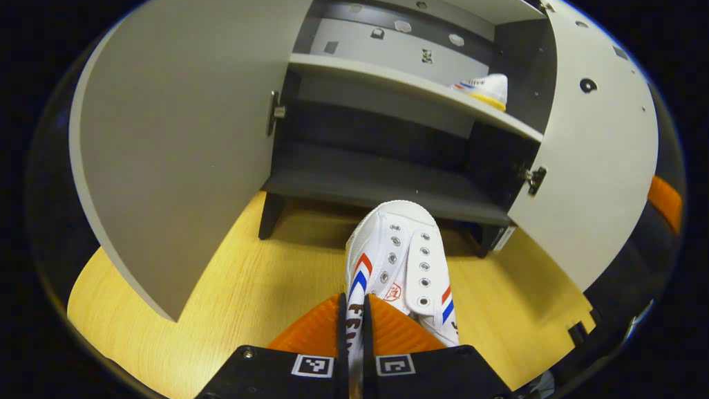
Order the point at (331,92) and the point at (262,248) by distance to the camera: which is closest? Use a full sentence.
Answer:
Between the point at (331,92) and the point at (262,248), the one closer to the camera is the point at (262,248).
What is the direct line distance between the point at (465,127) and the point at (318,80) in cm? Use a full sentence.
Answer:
The point at (465,127) and the point at (318,80) are 41.0 cm apart.
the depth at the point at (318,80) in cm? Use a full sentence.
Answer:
From the lens, the point at (318,80) is about 43.8 cm away.
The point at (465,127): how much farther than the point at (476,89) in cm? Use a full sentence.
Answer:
The difference in camera distance, the point at (465,127) minus the point at (476,89), is 25.3 cm.
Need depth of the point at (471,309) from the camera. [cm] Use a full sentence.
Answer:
In camera coordinates, the point at (471,309) has a depth of 27.3 cm.
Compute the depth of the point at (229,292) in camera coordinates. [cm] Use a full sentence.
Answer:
The camera is separated from the point at (229,292) by 23.3 cm.
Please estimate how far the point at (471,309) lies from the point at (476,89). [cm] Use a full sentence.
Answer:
The point at (471,309) and the point at (476,89) sit about 40.1 cm from each other.
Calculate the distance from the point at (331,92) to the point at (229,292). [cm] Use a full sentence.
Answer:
The direct distance between the point at (331,92) and the point at (229,292) works out to 49.1 cm.
